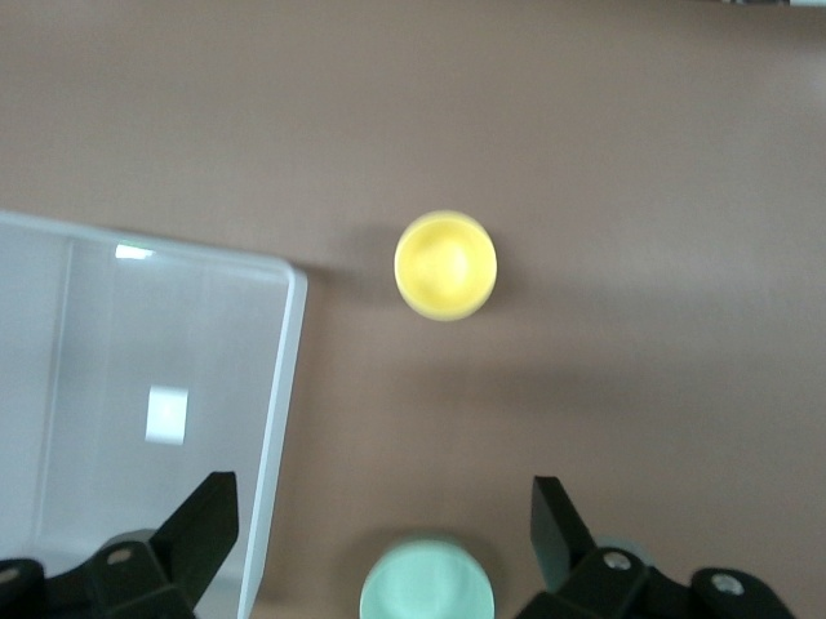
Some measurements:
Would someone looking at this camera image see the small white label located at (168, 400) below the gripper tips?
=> no
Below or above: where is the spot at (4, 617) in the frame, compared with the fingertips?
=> below
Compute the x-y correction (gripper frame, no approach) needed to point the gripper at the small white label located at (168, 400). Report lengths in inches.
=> 8.7 inches to the left, 1.7 inches down
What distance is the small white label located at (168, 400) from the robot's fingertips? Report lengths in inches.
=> ~14.6 inches
